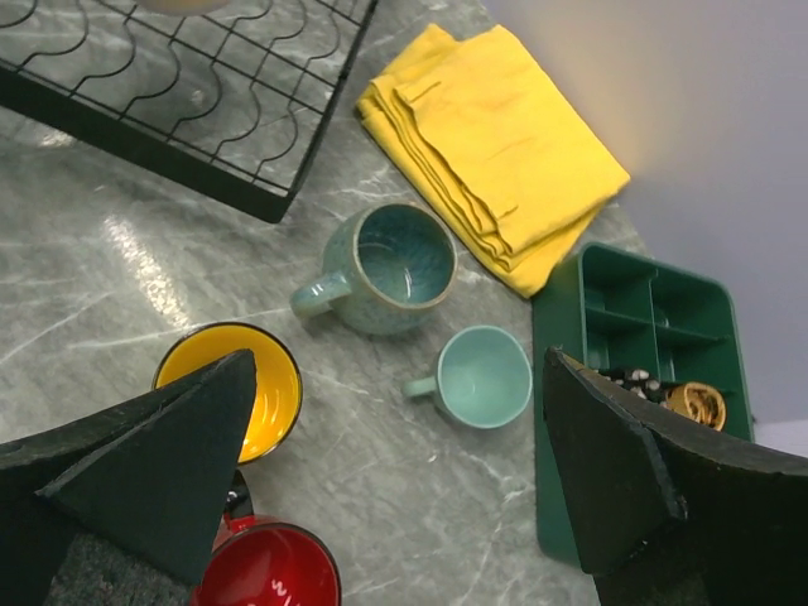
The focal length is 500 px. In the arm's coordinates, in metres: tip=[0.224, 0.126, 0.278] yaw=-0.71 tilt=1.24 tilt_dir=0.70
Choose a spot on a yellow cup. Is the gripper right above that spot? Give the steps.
Yellow cup: at (279, 388)
Where the gripper would land: (277, 419)
Error right in the image ≈ 0.000 m
Error up in the image ≈ 0.021 m
Image right, in the arm's axes = (cos(yaw), sin(yaw)) = (cos(-0.71), sin(-0.71)) = (0.758, -0.652)
Image up, in the arm's axes = (-sin(yaw), cos(yaw)) = (0.652, 0.758)
Move = error right * image right + error up * image up = 0.000 * (0.758, -0.652) + 0.021 * (0.652, 0.758) = (0.014, 0.016) m
Target = tip + move = (0.224, 0.126) + (0.014, 0.016) = (0.238, 0.142) m
Length of the move = sqrt(0.014^2 + 0.016^2) = 0.021 m
Lined up (within 0.02 m)? 0.021 >= 0.02, so no
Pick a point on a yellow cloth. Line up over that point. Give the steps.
Yellow cloth: at (467, 114)
Where the gripper would land: (277, 419)
Error right in the image ≈ 0.173 m
Error up in the image ≈ 0.329 m
Image right, in the arm's axes = (cos(yaw), sin(yaw)) = (cos(-0.71), sin(-0.71)) = (0.758, -0.652)
Image up, in the arm's axes = (-sin(yaw), cos(yaw)) = (0.652, 0.758)
Move = error right * image right + error up * image up = 0.173 * (0.758, -0.652) + 0.329 * (0.652, 0.758) = (0.346, 0.137) m
Target = tip + move = (0.224, 0.126) + (0.346, 0.137) = (0.570, 0.263) m
Length of the move = sqrt(0.346^2 + 0.137^2) = 0.372 m
Lined up already (within 0.02 m)? 0.372 >= 0.02, so no
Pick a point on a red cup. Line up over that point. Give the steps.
Red cup: at (270, 562)
Where the gripper would land: (277, 419)
Error right in the image ≈ 0.016 m
Error up in the image ≈ -0.095 m
Image right, in the arm's axes = (cos(yaw), sin(yaw)) = (cos(-0.71), sin(-0.71)) = (0.758, -0.652)
Image up, in the arm's axes = (-sin(yaw), cos(yaw)) = (0.652, 0.758)
Move = error right * image right + error up * image up = 0.016 * (0.758, -0.652) + (-0.095) * (0.652, 0.758) = (-0.050, -0.082) m
Target = tip + move = (0.224, 0.126) + (-0.050, -0.082) = (0.174, 0.044) m
Length of the move = sqrt((-0.050)^2 + (-0.082)^2) = 0.096 m
Lined up already (within 0.02 m)? 0.096 >= 0.02, so no
